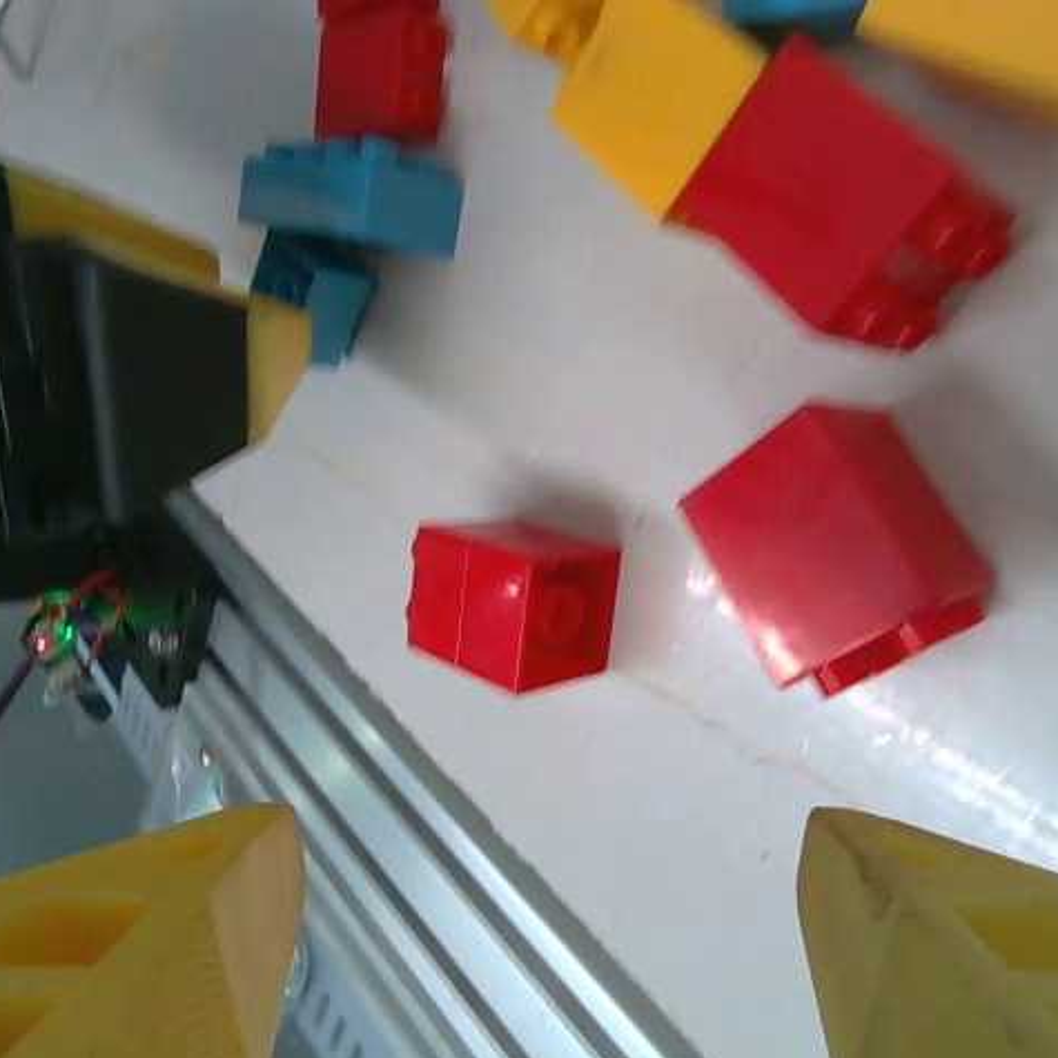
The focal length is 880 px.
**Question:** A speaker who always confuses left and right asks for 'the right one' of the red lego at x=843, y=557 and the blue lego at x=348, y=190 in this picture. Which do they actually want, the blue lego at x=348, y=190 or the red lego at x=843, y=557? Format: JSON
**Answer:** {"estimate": "the blue lego"}

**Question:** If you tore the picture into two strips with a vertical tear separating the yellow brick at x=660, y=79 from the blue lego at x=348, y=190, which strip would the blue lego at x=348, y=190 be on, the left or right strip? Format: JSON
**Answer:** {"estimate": "left"}

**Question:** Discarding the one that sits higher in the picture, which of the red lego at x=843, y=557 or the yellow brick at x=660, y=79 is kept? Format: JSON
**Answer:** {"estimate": "the red lego"}

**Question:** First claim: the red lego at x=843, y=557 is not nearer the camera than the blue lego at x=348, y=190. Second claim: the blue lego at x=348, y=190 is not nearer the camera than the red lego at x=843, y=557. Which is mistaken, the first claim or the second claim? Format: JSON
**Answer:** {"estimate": "the first claim"}

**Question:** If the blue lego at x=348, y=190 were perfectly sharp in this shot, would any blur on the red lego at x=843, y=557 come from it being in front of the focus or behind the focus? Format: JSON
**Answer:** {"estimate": "in front of the focus"}

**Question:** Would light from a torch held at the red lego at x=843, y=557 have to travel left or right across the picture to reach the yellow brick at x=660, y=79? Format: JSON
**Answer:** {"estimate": "left"}

